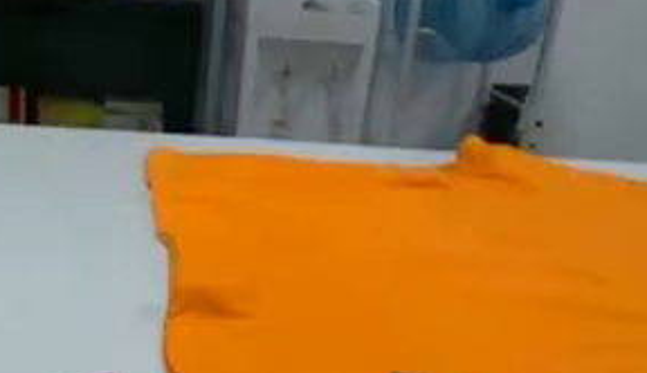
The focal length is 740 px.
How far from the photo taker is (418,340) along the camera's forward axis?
424 mm

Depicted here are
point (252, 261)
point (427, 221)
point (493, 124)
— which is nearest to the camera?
point (252, 261)

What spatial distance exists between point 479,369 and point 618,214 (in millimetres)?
344

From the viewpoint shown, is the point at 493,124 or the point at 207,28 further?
the point at 493,124

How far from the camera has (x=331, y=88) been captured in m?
1.68

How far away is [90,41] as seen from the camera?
1825 mm

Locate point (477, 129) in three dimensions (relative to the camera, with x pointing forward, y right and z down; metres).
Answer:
(2.158, 0.418, -0.157)

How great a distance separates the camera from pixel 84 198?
1.824 feet

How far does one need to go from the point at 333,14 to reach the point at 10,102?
805 millimetres

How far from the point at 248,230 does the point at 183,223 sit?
0.05 meters

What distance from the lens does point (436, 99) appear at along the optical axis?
214.0 cm

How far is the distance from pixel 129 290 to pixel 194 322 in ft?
0.18

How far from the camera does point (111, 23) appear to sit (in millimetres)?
1823

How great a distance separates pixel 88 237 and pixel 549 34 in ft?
4.89

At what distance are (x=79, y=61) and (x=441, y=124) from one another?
1.01 m

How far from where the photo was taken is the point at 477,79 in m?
2.15

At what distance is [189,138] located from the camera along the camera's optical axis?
0.74 m

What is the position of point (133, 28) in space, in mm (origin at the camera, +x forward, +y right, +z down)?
(1840, -482, -398)

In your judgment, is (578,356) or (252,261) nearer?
(578,356)

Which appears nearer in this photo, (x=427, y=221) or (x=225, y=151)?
(x=427, y=221)

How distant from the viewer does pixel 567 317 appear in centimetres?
48.2

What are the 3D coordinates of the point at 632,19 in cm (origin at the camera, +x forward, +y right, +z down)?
(220.6, 84.1, -45.9)

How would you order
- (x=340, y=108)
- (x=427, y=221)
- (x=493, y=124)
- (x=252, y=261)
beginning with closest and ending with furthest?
1. (x=252, y=261)
2. (x=427, y=221)
3. (x=340, y=108)
4. (x=493, y=124)
